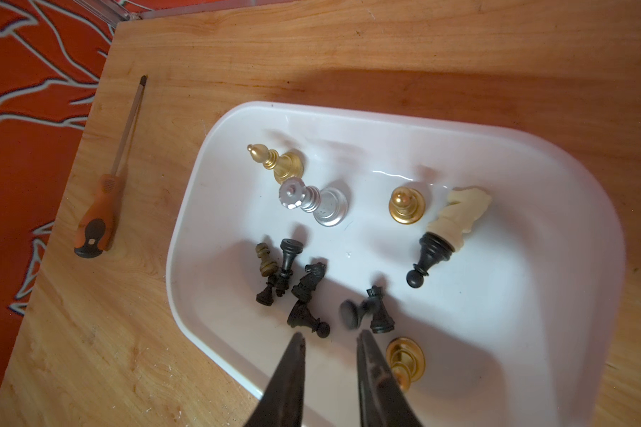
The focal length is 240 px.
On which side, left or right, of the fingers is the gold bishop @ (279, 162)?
Confirmed: left.
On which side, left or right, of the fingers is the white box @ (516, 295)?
Confirmed: right.
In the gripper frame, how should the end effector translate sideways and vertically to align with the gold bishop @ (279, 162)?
Move the gripper 4.7 cm left and 2.9 cm up.
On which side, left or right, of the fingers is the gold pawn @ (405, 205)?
Confirmed: right.
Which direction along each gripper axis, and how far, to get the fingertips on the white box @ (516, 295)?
Measured from the fingertips in gripper coordinates, the white box @ (516, 295) lies 11.0 cm right, 2.1 cm down and 4.6 cm forward.
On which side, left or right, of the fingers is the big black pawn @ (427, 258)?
Confirmed: right.
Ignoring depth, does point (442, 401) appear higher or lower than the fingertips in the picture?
In the picture, point (442, 401) appears lower than the fingertips.
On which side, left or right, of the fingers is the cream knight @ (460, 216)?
Confirmed: right.
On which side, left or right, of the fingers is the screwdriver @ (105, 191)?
Confirmed: left.
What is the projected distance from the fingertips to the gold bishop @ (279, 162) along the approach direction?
That'd be 13.8 cm.
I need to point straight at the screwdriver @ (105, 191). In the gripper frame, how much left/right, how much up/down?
Move 32.5 cm left and 4.5 cm down.
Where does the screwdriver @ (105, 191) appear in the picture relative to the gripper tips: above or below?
The screwdriver @ (105, 191) appears above the gripper tips in the picture.
